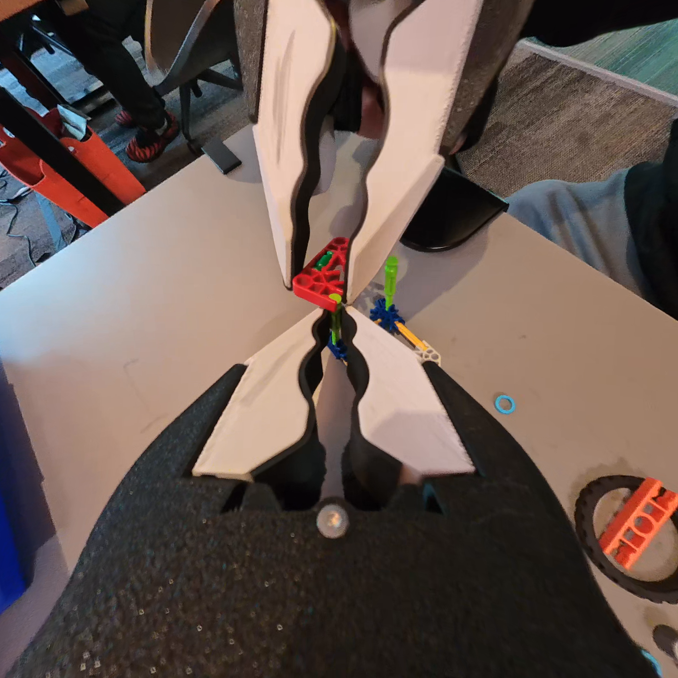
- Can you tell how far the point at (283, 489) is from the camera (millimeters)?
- It's about 72 mm away.
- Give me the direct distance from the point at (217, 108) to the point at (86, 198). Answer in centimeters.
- The distance is about 81.0 cm.
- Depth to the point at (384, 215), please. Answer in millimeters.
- About 107 mm from the camera.
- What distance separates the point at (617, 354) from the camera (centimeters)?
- Somewhere near 15.1 cm.
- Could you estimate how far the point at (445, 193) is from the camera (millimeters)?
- That's 199 mm.
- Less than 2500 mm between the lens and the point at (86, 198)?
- yes
